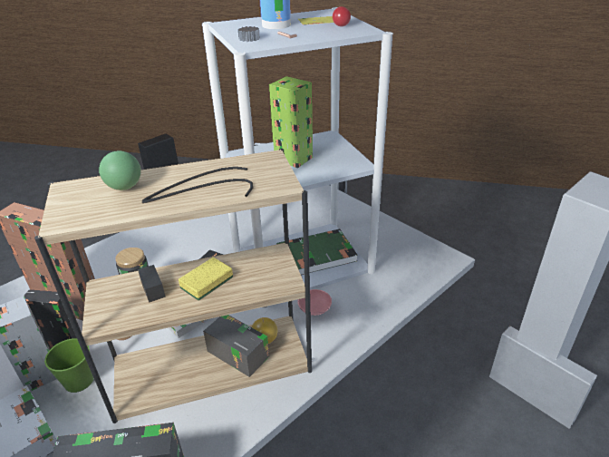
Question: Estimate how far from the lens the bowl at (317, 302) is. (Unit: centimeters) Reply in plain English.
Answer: Maybe 133 centimeters.

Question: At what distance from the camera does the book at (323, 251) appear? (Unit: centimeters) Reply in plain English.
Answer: Roughly 145 centimeters.

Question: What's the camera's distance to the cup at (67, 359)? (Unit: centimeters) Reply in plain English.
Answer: 115 centimeters, roughly.

